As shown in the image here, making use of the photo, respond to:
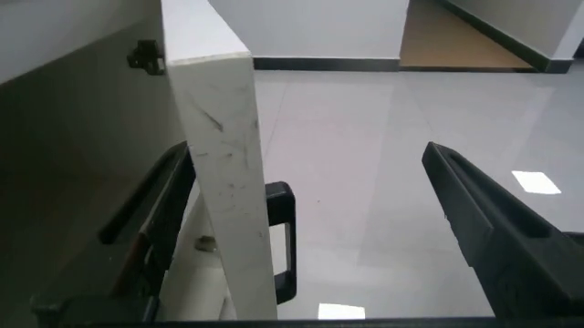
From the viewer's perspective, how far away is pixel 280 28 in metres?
1.370

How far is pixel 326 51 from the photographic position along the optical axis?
4.662 feet

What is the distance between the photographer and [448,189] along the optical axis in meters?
0.101

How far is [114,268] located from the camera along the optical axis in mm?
67

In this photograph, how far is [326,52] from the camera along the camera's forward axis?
4.658 feet

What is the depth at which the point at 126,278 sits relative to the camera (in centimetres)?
6.6

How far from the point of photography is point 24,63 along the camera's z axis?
0.207 m
